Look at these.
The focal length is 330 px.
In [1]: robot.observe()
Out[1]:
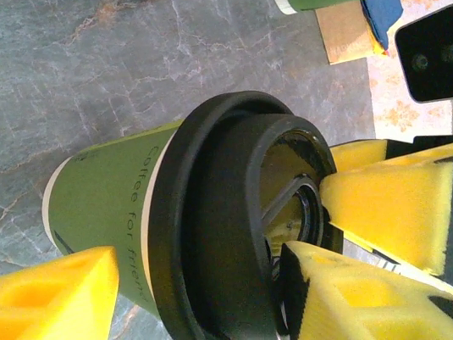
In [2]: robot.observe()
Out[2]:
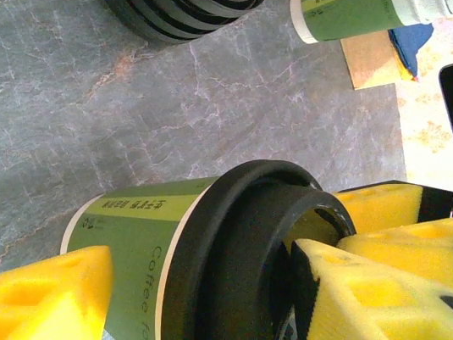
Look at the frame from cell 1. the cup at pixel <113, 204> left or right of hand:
left
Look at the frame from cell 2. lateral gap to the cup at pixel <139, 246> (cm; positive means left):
1.9
